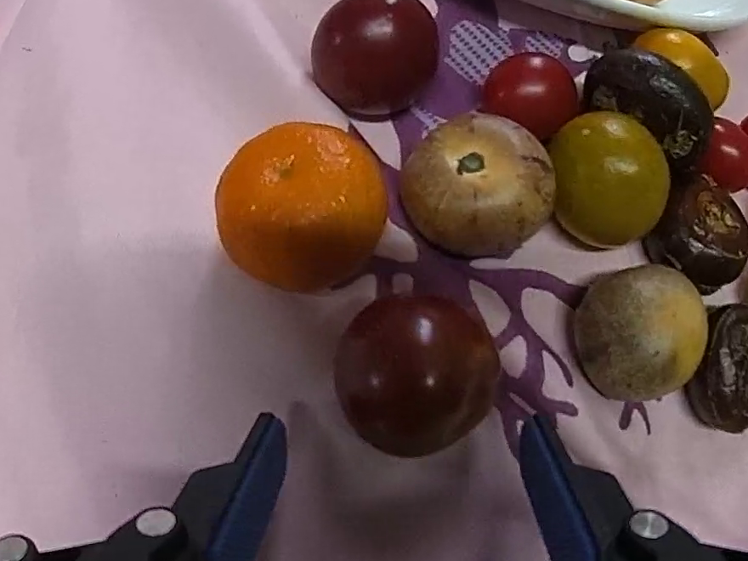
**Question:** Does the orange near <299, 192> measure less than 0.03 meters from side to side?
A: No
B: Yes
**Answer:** A

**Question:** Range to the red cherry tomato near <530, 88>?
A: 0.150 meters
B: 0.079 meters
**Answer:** A

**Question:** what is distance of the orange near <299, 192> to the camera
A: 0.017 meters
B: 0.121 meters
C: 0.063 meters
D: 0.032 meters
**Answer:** B

